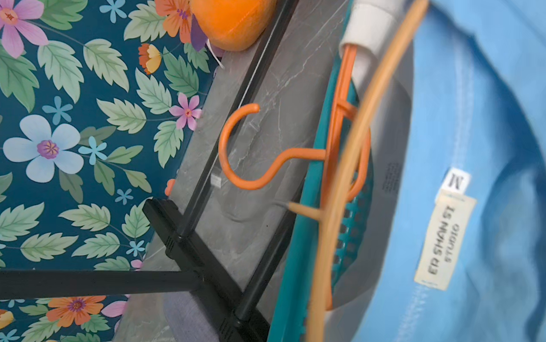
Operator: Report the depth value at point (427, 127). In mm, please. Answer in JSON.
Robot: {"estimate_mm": 107}
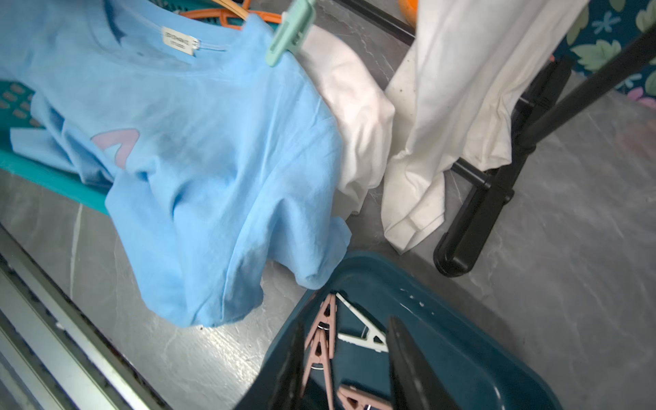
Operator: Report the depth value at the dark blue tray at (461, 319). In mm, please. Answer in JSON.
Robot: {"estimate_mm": 213}
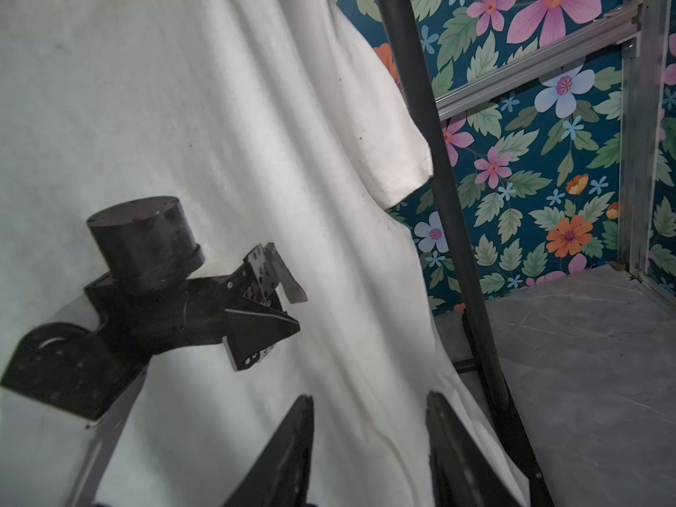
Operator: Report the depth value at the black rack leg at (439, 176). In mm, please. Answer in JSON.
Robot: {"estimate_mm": 243}
